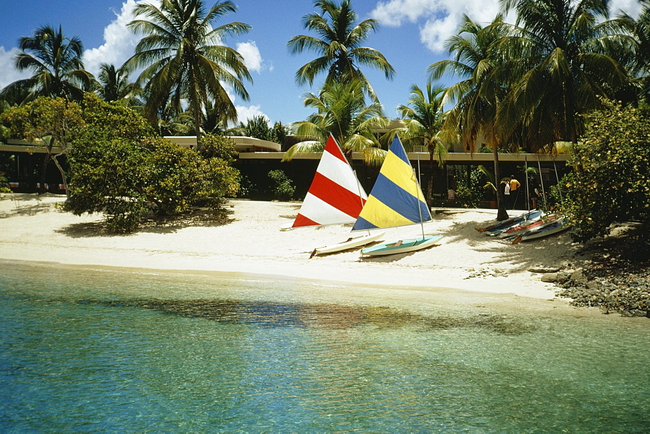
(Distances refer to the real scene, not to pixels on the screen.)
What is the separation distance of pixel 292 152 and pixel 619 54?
1397 cm

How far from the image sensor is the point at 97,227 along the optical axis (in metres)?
22.8

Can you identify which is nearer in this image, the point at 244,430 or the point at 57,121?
the point at 244,430

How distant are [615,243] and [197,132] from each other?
1976cm

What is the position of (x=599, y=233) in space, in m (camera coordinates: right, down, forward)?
(7.93, 0.48, 14.51)

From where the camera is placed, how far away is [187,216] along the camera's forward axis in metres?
24.6

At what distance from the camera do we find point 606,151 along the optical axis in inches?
526

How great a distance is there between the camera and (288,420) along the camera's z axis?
622 cm

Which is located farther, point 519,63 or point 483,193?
point 483,193

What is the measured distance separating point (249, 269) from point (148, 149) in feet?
36.3

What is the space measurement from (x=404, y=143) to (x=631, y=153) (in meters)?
11.9

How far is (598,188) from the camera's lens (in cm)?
1330

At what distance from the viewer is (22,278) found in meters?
15.1

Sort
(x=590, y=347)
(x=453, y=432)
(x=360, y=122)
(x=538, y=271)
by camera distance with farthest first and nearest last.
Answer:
(x=360, y=122) → (x=538, y=271) → (x=590, y=347) → (x=453, y=432)

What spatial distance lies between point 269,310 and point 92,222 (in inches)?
615

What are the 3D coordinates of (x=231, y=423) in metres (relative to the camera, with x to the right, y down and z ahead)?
(-1.14, 2.51, 6.12)

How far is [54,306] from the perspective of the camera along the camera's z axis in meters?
11.8

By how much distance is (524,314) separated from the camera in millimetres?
10844

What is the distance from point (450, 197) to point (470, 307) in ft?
57.2

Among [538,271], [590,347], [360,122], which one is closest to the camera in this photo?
[590,347]

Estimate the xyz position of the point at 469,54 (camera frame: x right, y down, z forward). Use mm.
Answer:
(5930, -6676, 20594)

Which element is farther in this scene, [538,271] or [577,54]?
[577,54]

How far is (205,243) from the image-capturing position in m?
20.3
